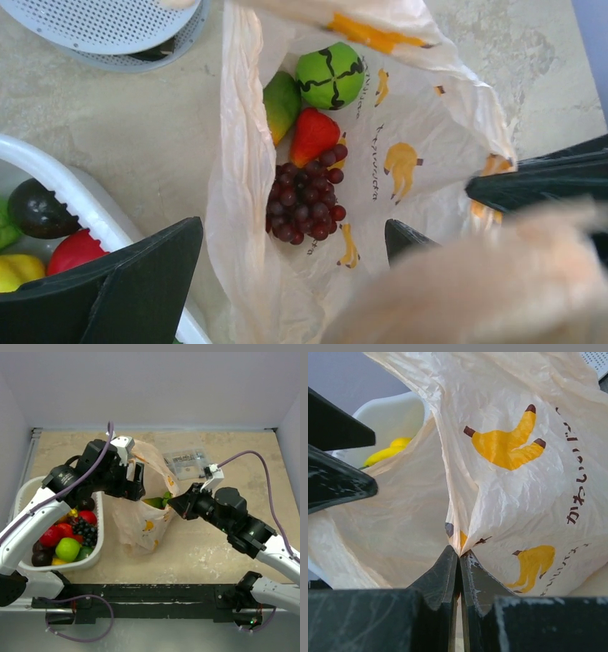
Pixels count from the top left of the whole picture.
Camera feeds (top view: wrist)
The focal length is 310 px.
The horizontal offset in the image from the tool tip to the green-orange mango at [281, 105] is 0.9in left.
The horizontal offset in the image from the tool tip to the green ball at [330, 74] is 1.3in right.
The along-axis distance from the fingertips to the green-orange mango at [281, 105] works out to 8.3in.
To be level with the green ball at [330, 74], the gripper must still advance 8.8in.
